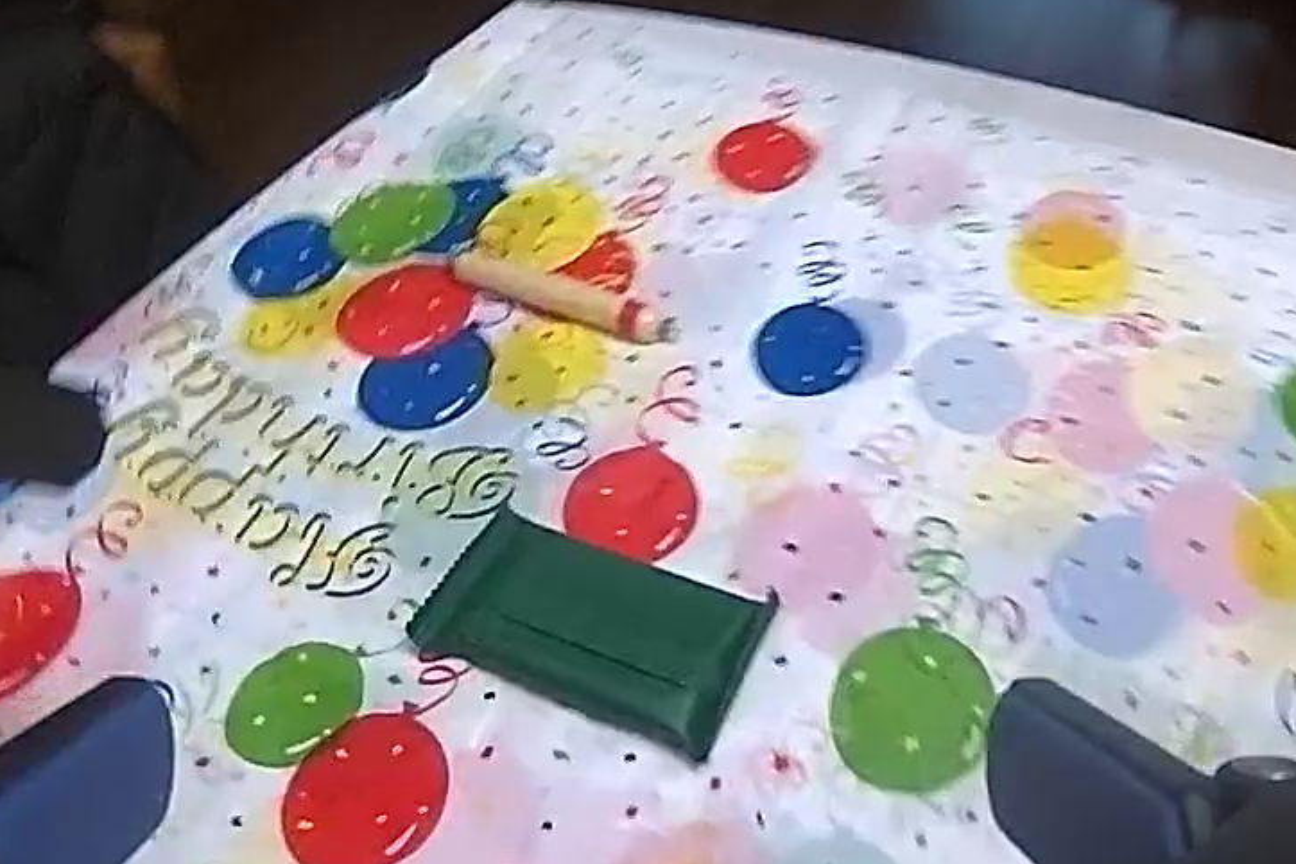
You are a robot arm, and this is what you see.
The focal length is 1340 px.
the green snack packet at [610, 635] camera depth	35.0 cm
the green snack packet at [610, 635] length	8.5 cm
